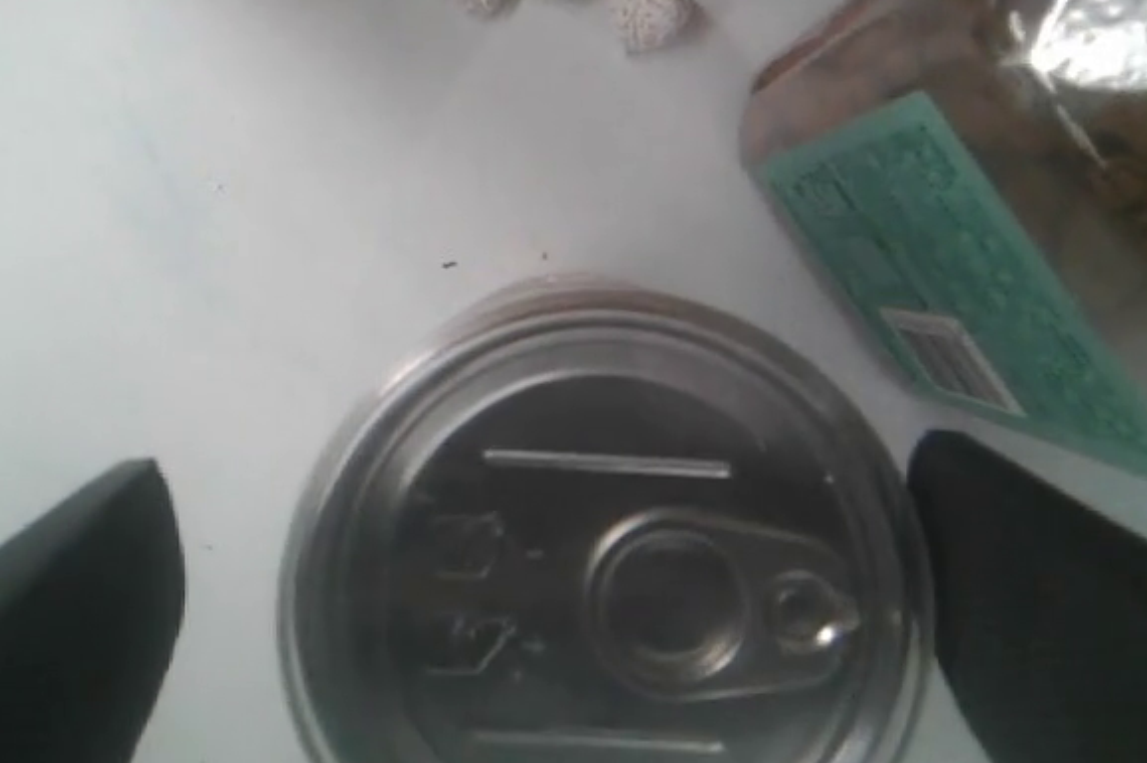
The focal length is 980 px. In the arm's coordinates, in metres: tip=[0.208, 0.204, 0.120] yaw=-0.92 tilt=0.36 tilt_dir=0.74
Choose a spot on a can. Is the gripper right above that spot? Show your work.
Can: pixel (607, 579)
Going straight down, the gripper lands at: (517, 534)
Offset right in the picture ≈ 0.009 m
Offset up in the picture ≈ -0.001 m
Picture right, in the arm's axes = (cos(yaw), sin(yaw)) = (cos(-0.92), sin(-0.92)) = (0.606, -0.796)
Picture up, in the arm's axes = (-sin(yaw), cos(yaw)) = (0.796, 0.606)
Move = offset right × picture right + offset up × picture up = 0.009 × (0.606, -0.796) + (-0.001) × (0.796, 0.606) = (0.005, -0.008) m
New position = tip + move = (0.208, 0.204) + (0.005, -0.008) = (0.213, 0.196) m
Distance to move = √(0.005² + (-0.008)²) = 0.009 m
Lined up (within 0.02 m)? 0.009 < 0.02, so yes
